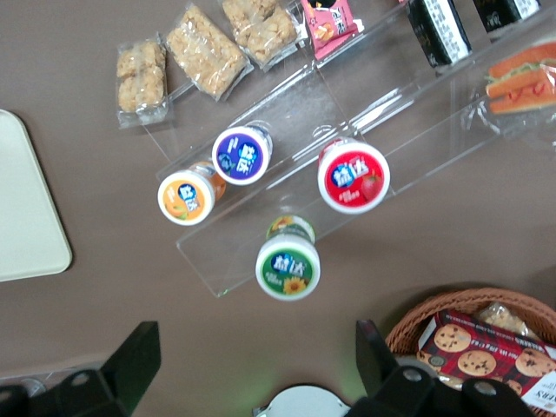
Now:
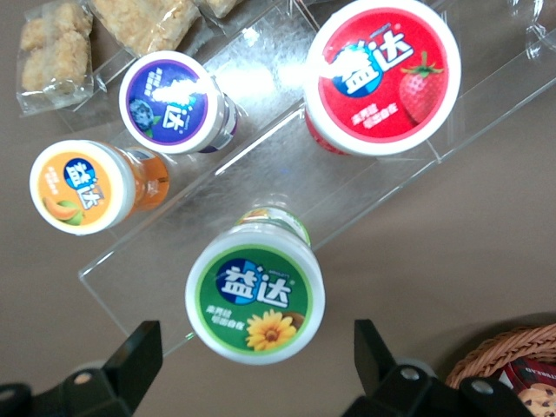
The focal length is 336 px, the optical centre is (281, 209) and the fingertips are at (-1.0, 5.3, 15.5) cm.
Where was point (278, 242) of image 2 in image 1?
[300, 247]
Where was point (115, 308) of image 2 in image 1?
[197, 266]
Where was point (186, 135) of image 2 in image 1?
[249, 175]
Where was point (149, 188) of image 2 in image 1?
[216, 191]
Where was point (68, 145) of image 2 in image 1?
[180, 175]
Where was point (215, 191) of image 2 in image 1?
[260, 202]
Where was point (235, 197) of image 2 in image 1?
[272, 206]
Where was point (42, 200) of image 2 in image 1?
[164, 205]
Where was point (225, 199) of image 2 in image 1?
[266, 207]
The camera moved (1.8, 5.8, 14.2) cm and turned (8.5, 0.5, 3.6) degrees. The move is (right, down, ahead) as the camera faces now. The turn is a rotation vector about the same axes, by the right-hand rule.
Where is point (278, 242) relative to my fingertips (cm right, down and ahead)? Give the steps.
Same point in image 1: (300, 247)
Lens distortion: small
Without the rotation = (300, 247) rotated by (-8.5, -0.5, -3.6) degrees = (302, 297)
Parallax in y = 297 - 242 = 55 px
Pixels from centre = 297 - 209 = 88 px
Depth = (focal length × move down - pixels from centre × move ahead) / parallax = (336 × 5.8 - 88 × 14.2) / 55 = (1948.8 - 1249.6) / 55 = 699.2 / 55 = 12.7 cm
Right of the camera = (x - centre x) × depth / focal length = (278 - 281) × 12.7 / 336 = -0.1 cm
Down from the camera = (y - centre y) × depth / focal length = (242 - 209) × 12.7 / 336 = 1.2 cm
From the fingertips = (right, down, depth) - fingertips = (-0.1, 1.2, 12.7) - (-1.0, 5.3, 15.5) = (0.9, -4.1, -2.8) cm
Is that point where the fingertips would close? no
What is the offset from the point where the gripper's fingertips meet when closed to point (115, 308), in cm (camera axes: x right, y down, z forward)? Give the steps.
Same point in image 1: (197, 266)
Lens distortion: small
Without the rotation = (197, 266) rotated by (-8.5, -0.5, -3.6) degrees = (196, 325)
Parallax in x = 196 - 115 = 81 px
Pixels from centre = 196 - 281 = -85 px
Depth = (focal length × move right - pixels from centre × move ahead) / parallax = (336 × 1.8 - (-85) × 14.2) / 81 = (604.8 - (-1207)) / 81 = 1811.8 / 81 = 22.4 cm
Right of the camera ≈ -11.2 cm
Down from the camera ≈ 6.8 cm
From the fingertips = (right, down, depth) - fingertips = (-11.2, 6.8, 22.4) - (-1.0, 5.3, 15.5) = (-10.2, 1.5, 6.9) cm
Is that point where the fingertips would close? no
